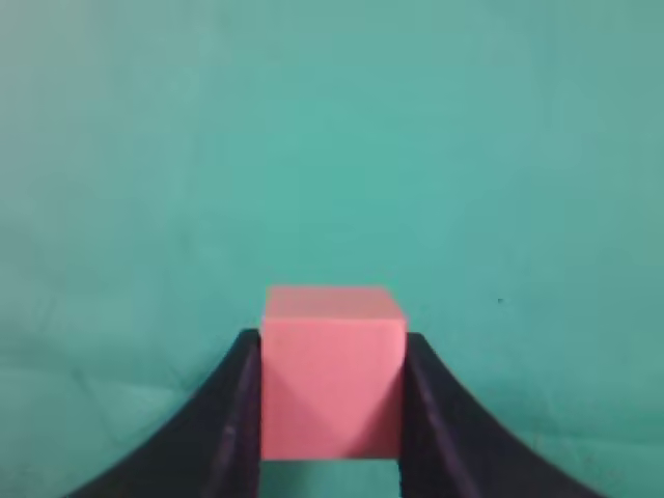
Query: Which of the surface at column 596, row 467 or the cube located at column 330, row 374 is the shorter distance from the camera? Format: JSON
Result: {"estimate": "cube located at column 330, row 374"}
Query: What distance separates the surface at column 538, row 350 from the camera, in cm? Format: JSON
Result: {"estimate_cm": 19.5}
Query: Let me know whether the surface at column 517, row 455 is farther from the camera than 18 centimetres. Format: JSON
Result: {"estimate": false}
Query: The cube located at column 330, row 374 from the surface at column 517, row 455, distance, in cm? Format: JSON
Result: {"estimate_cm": 4.2}
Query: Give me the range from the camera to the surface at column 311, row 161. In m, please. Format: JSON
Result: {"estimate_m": 0.201}
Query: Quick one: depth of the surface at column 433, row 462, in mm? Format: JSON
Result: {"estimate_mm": 71}
